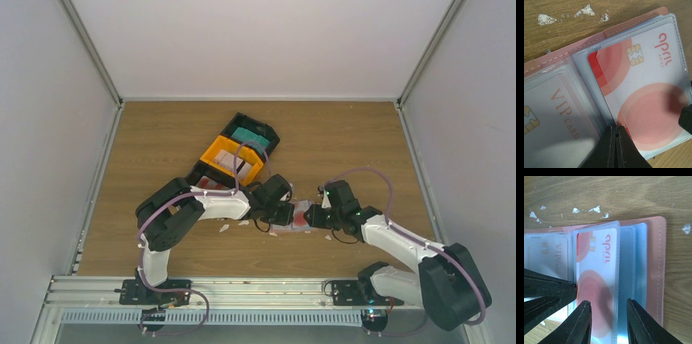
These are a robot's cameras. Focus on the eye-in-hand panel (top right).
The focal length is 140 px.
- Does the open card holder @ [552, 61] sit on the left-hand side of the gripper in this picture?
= Yes.
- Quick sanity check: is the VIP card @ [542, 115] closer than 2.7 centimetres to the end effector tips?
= No.
